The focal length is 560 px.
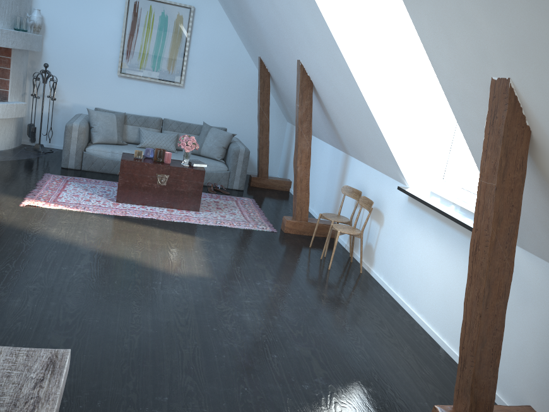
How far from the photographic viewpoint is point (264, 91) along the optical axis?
799cm

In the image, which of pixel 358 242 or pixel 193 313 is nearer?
pixel 193 313

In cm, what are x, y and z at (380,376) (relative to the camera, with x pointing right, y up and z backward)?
(66, -107, -348)

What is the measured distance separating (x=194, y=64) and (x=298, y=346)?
19.5 feet

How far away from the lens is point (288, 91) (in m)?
7.44

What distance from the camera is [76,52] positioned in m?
8.18

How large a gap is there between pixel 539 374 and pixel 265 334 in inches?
66.3

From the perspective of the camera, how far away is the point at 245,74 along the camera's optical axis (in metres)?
8.77

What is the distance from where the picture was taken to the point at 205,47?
336 inches

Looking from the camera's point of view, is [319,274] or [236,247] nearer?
[319,274]

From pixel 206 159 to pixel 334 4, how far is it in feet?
13.2

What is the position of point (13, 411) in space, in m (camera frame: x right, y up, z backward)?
(-0.64, -0.51, -1.41)

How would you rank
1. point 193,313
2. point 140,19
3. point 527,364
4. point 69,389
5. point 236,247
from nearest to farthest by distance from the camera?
point 69,389 → point 527,364 → point 193,313 → point 236,247 → point 140,19

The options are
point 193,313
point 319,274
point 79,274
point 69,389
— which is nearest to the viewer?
point 69,389

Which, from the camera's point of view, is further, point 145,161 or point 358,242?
point 145,161

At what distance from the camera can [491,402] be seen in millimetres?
2857

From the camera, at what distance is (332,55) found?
4.65 meters

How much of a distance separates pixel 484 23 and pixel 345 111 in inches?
118

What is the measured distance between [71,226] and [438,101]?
3453 mm

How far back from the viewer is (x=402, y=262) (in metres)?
4.78

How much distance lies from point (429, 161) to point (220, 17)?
4.93m

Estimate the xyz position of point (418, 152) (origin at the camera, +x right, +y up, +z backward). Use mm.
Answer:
(1225, 458, -4733)

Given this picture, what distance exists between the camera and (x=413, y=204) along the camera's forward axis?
4.71 metres
